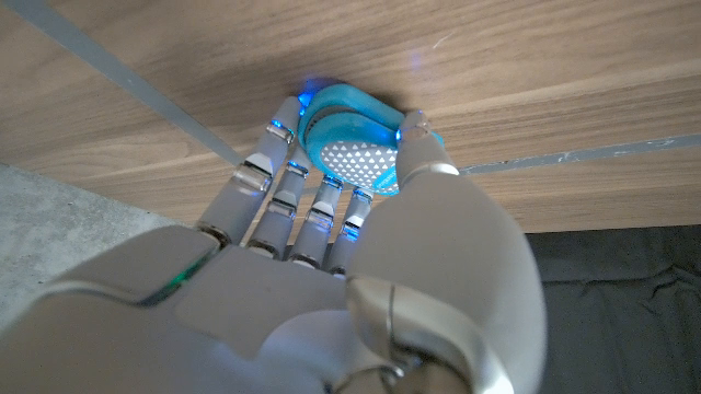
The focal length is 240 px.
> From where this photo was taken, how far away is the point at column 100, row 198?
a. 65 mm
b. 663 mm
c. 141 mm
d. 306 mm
d. 306 mm
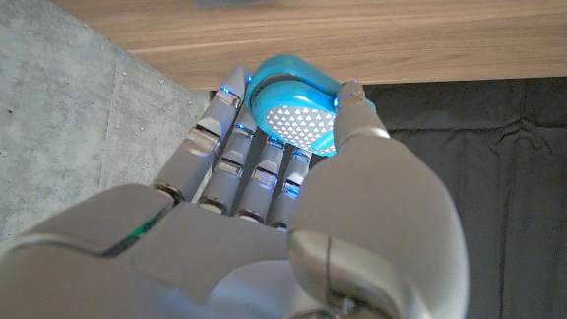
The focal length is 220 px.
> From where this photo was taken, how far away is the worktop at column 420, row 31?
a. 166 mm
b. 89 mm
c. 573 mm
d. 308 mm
d. 308 mm
